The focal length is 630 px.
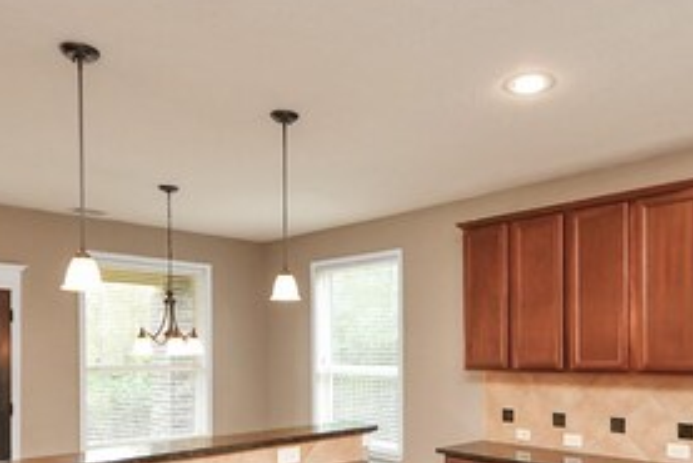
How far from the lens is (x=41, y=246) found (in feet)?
18.2

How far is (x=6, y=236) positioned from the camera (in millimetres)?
5372

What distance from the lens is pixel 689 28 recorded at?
242cm

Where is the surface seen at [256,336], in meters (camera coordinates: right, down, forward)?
(-0.94, 1.17, 6.76)

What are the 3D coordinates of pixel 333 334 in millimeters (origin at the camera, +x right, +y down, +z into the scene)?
(-102, 1036, 6095)

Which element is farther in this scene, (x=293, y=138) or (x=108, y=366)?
(x=108, y=366)

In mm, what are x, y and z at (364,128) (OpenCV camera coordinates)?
(111, -510, 3525)

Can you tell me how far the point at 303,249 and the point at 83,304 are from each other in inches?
82.2

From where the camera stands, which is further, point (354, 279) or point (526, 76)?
point (354, 279)

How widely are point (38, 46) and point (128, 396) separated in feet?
13.1

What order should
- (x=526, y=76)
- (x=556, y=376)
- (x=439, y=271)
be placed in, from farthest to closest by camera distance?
(x=439, y=271) > (x=556, y=376) > (x=526, y=76)

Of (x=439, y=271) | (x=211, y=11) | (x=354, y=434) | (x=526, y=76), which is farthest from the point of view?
(x=439, y=271)

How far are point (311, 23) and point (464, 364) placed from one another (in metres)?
2.99

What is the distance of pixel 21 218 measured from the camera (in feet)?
18.0

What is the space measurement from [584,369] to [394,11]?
100 inches

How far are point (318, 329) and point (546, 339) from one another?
8.80ft

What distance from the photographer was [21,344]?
5236 millimetres

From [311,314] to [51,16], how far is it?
4193 millimetres

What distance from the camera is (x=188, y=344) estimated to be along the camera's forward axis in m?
4.22

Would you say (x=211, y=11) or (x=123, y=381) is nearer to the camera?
(x=211, y=11)

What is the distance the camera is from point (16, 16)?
2.46 m

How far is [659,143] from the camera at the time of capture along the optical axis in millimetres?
3682

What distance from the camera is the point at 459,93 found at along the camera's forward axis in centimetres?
305
